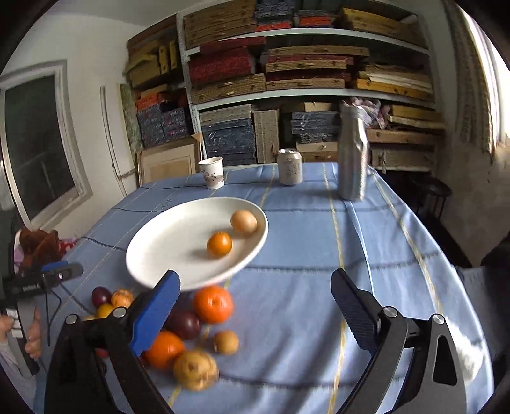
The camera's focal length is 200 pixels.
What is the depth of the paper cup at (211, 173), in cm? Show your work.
Physical size ≈ 5.9 cm
Opposite edges: (203, 175), (223, 171)
Size in pixels = sqrt((223 - 203)^2 + (175 - 171)^2) = 20 px
Distance = focal length * physical size / size in pixels = 200 * 5.9 / 20 = 59.0 cm
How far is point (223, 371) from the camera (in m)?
0.153
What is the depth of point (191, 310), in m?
0.226
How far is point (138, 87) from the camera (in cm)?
123.4
